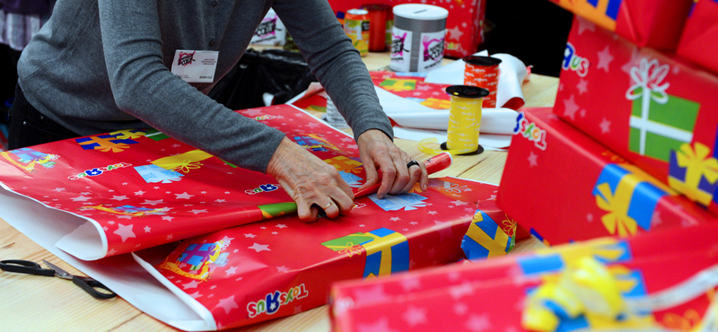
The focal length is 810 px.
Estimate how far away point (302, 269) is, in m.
1.133
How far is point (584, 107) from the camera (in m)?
1.011
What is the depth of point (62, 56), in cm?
154.0
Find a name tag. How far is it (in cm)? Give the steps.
Pixel: (195, 65)
Edge pixels: (172, 64), (216, 66)
Apparent size = sqrt((216 - 172)^2 + (66 - 64)^2) = 44 px
Real size: about 8.5 cm
Depth = focal length * real size / apparent size = 810 * 8.5 / 44 = 156.5 cm
